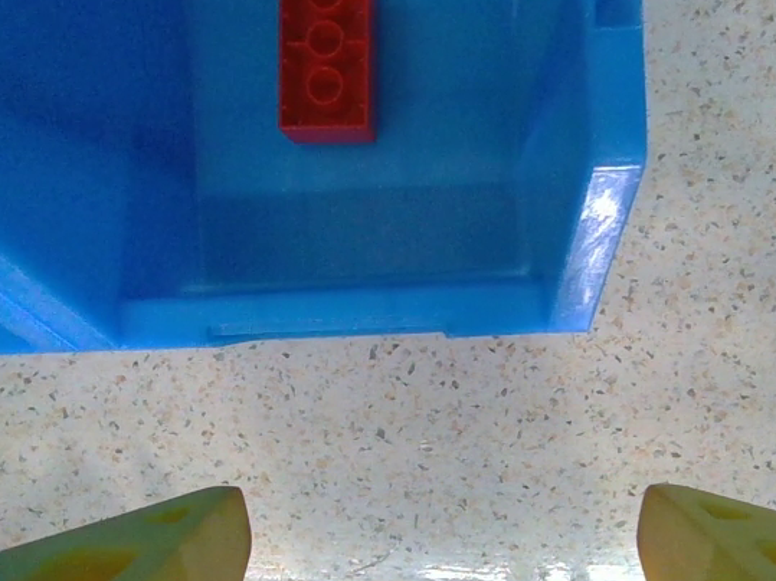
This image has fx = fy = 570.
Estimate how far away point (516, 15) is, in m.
0.21
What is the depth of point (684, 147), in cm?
21.1
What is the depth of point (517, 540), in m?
0.22
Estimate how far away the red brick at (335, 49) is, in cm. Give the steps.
Actual span ≈ 3.3 cm
Edge pixels: (280, 49), (376, 49)
Span in the image = 376 − 280 = 96 px
Depth = focal length × actual span / span in the image = 570 × 3.3 / 96 = 19.6 cm
